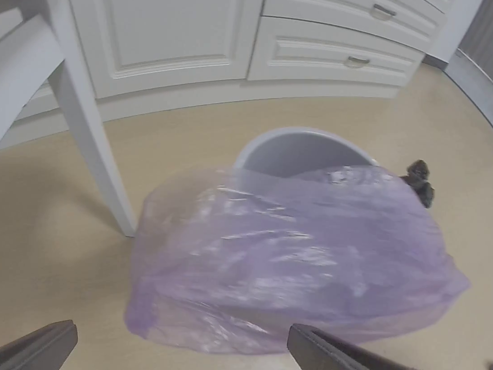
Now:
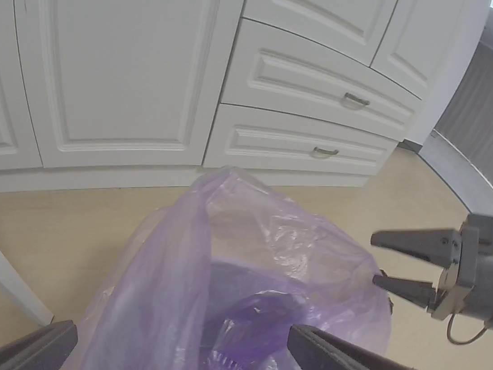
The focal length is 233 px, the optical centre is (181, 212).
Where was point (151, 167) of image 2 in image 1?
[199, 85]
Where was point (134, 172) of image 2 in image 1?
[184, 91]
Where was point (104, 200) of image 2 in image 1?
[158, 122]
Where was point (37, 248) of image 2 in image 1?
hidden
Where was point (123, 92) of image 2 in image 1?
[172, 13]
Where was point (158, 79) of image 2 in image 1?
out of view
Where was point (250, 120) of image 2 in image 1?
[290, 32]
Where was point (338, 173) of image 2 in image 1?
[371, 83]
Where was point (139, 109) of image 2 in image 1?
[187, 28]
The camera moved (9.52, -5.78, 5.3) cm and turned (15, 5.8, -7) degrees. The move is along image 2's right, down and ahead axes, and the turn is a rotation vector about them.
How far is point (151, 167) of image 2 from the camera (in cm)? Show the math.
Same point in image 1: (199, 85)
Lens distortion: too large to triangulate
Estimated depth ≈ 59.2 cm
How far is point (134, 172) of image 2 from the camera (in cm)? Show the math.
Same point in image 1: (184, 91)
Lens distortion: too large to triangulate
Estimated depth ≈ 59.3 cm
